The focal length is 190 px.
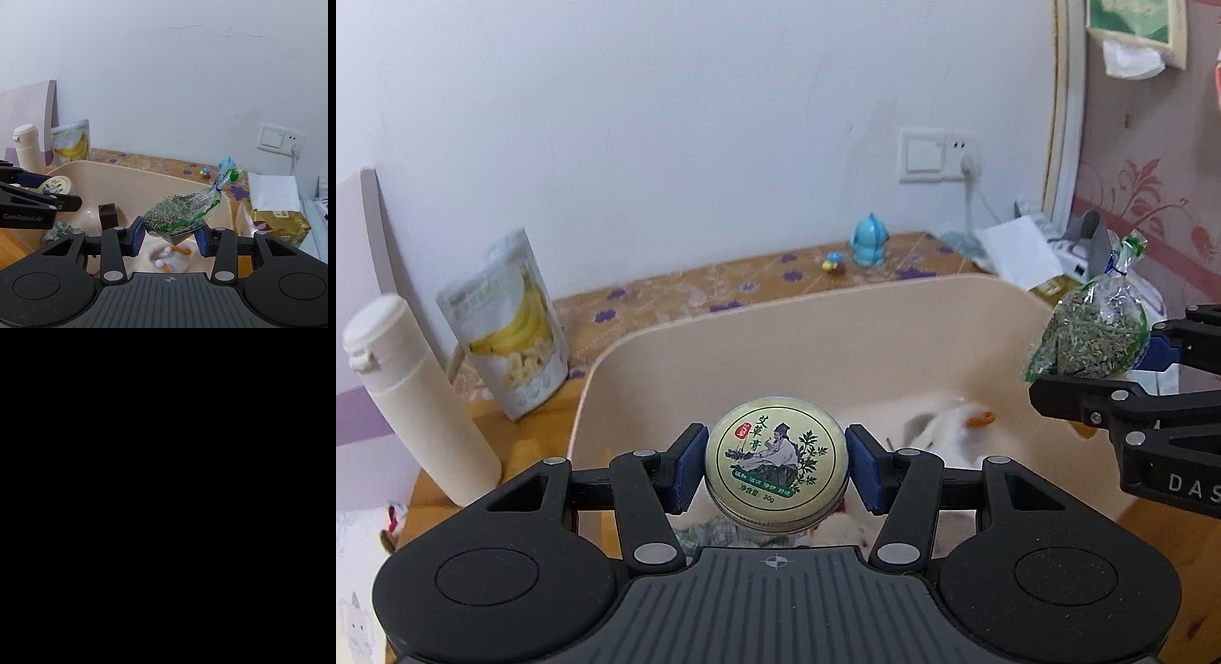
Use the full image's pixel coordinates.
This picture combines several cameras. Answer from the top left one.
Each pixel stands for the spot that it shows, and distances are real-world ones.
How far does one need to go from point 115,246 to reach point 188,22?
622 millimetres

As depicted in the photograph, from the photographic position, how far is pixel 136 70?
1.852 feet

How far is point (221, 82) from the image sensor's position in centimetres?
52.4

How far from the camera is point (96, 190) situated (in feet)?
1.156

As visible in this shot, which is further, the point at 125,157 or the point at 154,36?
the point at 125,157

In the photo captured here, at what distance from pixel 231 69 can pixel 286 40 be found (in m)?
0.227

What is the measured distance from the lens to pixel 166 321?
35 millimetres

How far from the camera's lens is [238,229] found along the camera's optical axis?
1.105 feet

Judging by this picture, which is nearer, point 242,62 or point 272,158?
point 242,62

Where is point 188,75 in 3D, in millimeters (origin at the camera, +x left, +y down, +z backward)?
(-74, -276, -539)

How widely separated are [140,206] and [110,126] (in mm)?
426

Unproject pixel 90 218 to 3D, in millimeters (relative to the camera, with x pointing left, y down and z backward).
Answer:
(153, 111, -357)

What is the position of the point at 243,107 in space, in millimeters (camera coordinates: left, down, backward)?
(-248, -181, -538)

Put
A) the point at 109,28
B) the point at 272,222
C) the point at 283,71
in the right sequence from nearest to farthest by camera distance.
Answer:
the point at 272,222
the point at 283,71
the point at 109,28

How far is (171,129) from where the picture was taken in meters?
0.623

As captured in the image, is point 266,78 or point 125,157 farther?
point 125,157

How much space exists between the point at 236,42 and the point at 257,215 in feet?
1.621

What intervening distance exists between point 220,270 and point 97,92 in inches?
27.28

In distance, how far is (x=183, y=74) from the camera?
541 millimetres

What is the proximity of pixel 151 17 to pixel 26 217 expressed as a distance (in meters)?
0.634

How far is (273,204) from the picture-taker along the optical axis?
31.8 cm

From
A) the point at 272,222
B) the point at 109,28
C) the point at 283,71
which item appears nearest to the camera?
the point at 272,222

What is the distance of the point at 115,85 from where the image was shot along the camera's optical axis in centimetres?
60.2
